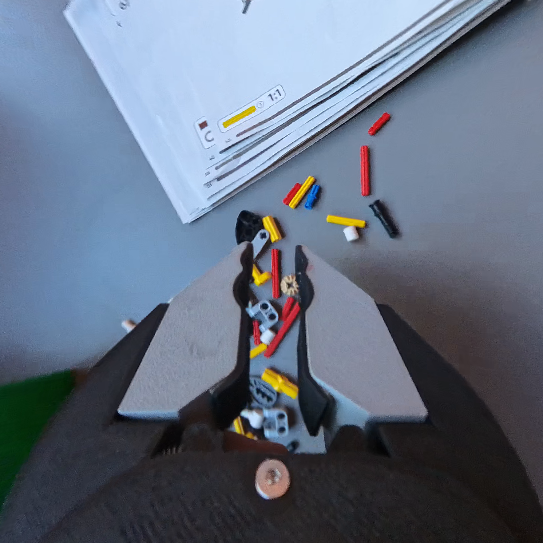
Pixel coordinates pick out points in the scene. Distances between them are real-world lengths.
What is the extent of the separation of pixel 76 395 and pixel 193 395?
2.7 cm

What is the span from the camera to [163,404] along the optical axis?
0.065m

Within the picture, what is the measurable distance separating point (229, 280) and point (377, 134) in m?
0.146

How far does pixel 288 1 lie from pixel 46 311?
10.39 inches

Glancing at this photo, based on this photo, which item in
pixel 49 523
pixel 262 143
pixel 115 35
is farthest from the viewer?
pixel 115 35

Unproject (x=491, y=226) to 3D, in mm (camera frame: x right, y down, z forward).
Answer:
(131, -27, 172)

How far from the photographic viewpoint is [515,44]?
0.575 feet

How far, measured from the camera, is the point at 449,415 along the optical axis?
2.47 inches

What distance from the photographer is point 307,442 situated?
0.599 feet

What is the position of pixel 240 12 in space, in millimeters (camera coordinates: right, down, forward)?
(-20, -170, 194)

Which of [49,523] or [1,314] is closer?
[49,523]

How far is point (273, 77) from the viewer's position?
7.34 inches

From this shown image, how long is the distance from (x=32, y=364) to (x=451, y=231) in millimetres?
298

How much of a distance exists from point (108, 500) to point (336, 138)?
0.200 meters

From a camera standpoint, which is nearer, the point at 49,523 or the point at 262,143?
the point at 49,523

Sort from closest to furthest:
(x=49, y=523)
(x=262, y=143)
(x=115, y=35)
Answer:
(x=49, y=523)
(x=262, y=143)
(x=115, y=35)

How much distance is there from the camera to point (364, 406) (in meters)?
0.064

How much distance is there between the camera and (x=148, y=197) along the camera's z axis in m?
0.207

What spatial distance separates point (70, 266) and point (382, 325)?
21.9 cm

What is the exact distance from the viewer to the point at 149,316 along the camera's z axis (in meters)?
0.090

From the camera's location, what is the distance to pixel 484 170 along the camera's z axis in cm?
17.5

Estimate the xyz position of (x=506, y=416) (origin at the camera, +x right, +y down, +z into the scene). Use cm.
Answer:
(13.6, 8.4, 16.6)
